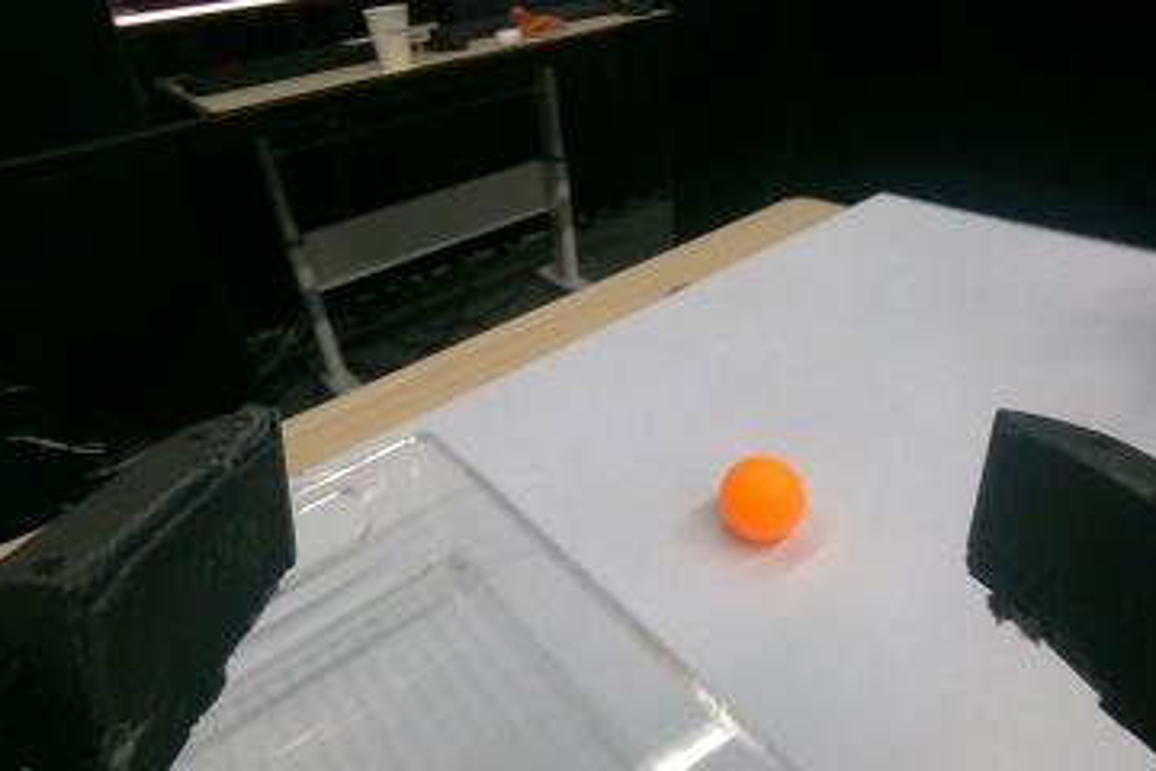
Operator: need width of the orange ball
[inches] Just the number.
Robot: 1.5
